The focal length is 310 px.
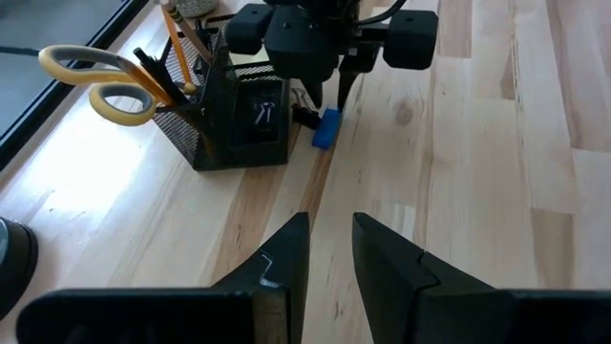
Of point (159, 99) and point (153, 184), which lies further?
point (153, 184)

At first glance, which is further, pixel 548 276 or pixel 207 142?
pixel 207 142

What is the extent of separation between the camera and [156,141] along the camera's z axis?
0.374 meters

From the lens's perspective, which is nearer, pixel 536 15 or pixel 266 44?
pixel 266 44

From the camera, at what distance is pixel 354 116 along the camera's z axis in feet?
1.150

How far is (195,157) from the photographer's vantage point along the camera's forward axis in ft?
1.068

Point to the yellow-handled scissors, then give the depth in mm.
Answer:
[95,77], 203 mm

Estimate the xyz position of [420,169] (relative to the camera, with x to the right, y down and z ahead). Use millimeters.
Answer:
(111, -5, 304)

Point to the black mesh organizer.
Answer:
(239,124)

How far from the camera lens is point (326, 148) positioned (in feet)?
1.085

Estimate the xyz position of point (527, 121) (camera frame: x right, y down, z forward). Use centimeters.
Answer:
(22.5, -5.4, 31.4)

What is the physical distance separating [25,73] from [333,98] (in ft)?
8.971

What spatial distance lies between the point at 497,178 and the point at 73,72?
0.343 meters

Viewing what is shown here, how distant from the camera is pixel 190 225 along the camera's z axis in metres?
0.308

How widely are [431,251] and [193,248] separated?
0.713ft

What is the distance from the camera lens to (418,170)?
0.303 m

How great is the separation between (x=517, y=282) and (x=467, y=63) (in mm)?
254

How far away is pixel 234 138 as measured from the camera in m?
0.327

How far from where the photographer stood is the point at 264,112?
13.94 inches
